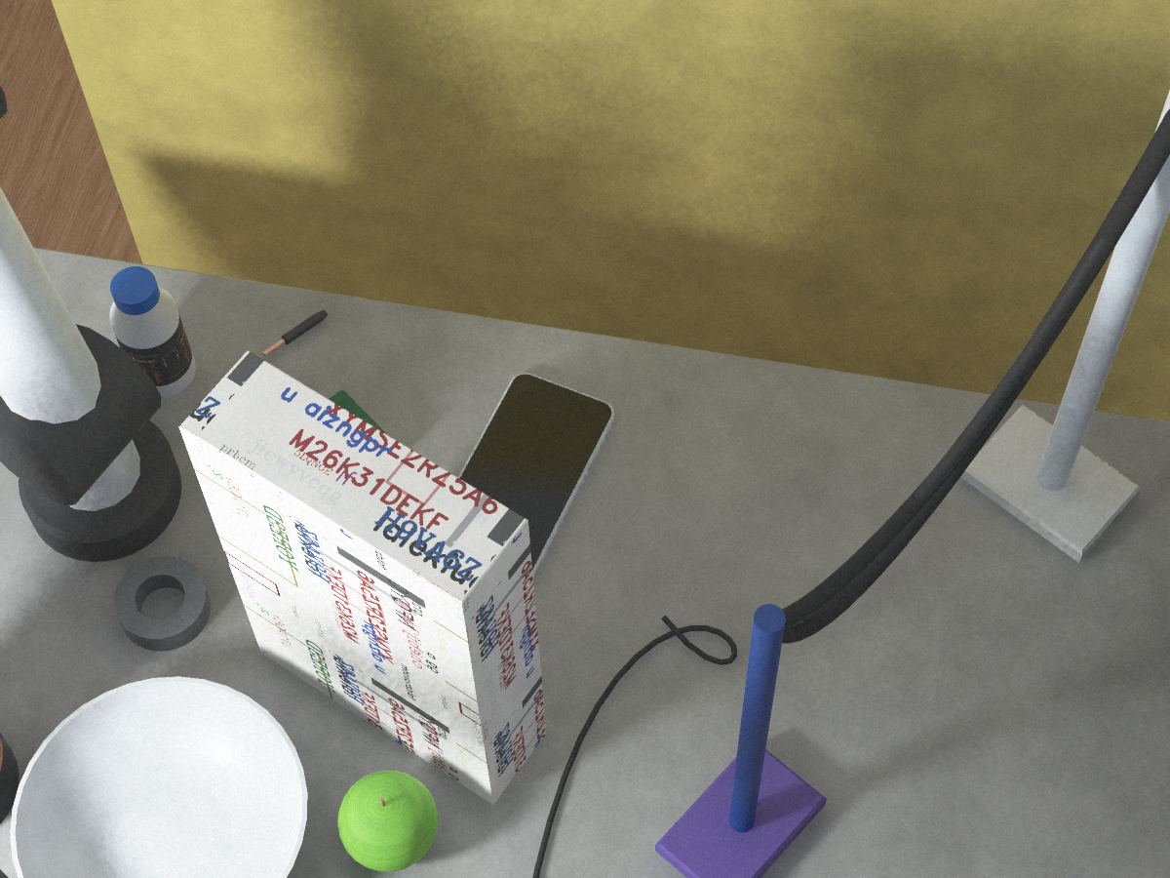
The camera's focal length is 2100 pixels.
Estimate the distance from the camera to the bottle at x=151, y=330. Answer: 1.38 metres.
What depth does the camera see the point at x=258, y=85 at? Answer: Close to 1.57 metres.
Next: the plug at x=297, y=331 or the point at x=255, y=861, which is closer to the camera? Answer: The point at x=255, y=861 is nearer the lens.
